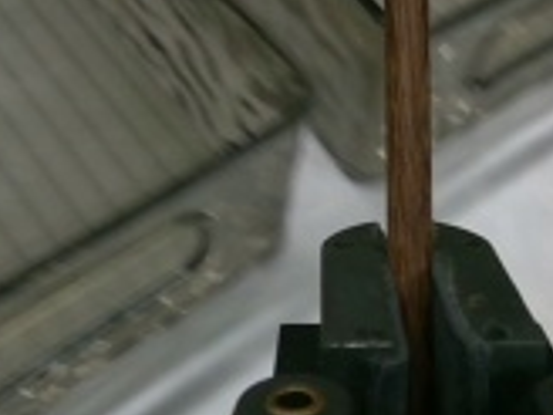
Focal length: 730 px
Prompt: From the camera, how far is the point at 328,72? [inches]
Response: 8.6 in

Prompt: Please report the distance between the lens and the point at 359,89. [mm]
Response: 206 mm

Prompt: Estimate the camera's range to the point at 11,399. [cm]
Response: 18.3 cm

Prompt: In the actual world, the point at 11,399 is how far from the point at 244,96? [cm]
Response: 9.7 cm

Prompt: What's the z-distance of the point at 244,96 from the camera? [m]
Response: 0.203 m

